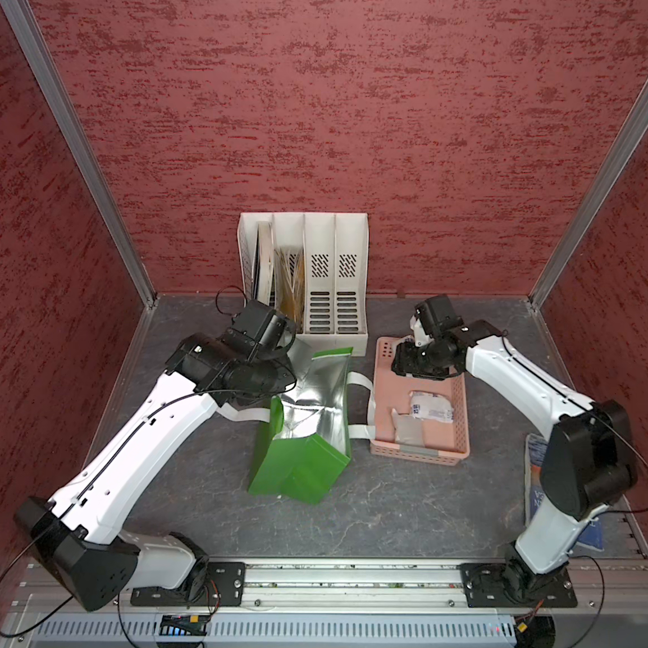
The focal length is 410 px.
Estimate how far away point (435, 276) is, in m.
1.218
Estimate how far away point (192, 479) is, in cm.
88.4
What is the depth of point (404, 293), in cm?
126.3
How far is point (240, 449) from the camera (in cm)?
92.7
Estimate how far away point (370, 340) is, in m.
1.041
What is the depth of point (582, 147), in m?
0.918
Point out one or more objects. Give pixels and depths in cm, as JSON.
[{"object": "white file organizer rack", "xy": [304, 272], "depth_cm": 104.5}]
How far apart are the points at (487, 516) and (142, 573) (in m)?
0.656
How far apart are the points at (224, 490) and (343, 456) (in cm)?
34.8
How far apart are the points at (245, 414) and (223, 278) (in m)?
0.612
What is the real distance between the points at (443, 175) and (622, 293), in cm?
49.1
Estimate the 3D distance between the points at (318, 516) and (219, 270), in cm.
73.0
